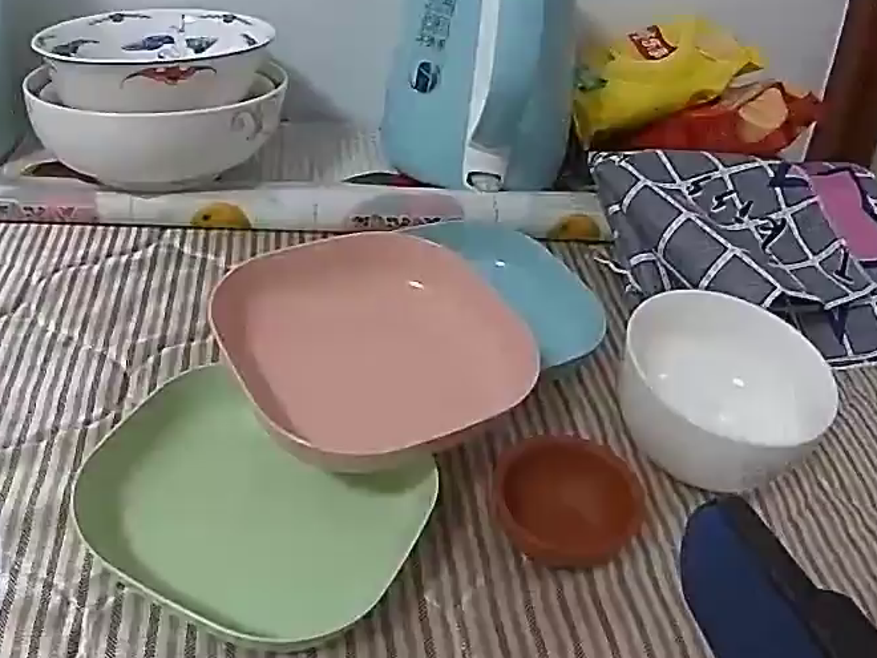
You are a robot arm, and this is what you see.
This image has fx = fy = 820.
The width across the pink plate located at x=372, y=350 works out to 13.7 centimeters.
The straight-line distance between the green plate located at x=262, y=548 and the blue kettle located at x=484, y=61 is 35.7 centimeters.
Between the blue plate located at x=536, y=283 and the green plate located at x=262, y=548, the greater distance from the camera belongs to the blue plate.
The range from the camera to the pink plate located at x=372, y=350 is 40.7 centimeters.
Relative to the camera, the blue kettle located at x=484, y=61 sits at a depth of 54.3 centimeters.
